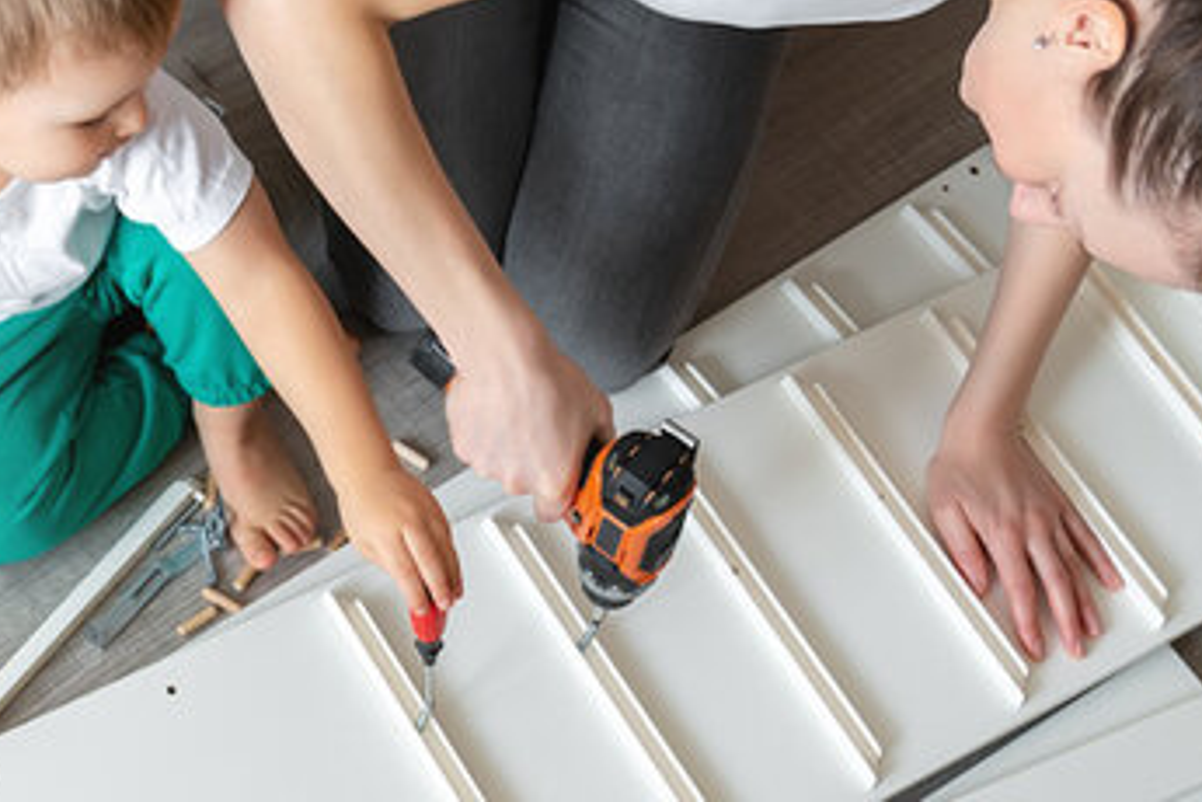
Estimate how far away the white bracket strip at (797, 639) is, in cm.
128.4
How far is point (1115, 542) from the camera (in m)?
1.390
